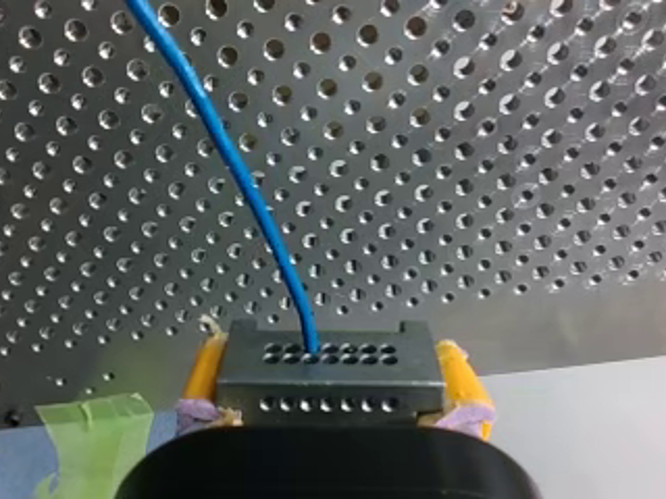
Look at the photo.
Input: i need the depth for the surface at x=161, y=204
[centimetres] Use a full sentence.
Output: The range from the camera to the surface at x=161, y=204 is 31.3 cm.
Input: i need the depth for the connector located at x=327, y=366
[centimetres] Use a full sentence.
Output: The distance from the camera to the connector located at x=327, y=366 is 11.4 cm.
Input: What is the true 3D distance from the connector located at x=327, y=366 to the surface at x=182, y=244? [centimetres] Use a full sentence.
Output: The vector from the connector located at x=327, y=366 to the surface at x=182, y=244 has a length of 23.0 cm.
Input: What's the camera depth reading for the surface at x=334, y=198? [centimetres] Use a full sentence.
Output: The camera sees the surface at x=334, y=198 at a depth of 31.4 cm.
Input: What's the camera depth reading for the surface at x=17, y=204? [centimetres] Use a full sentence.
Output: The estimated depth of the surface at x=17, y=204 from the camera is 31.2 cm.
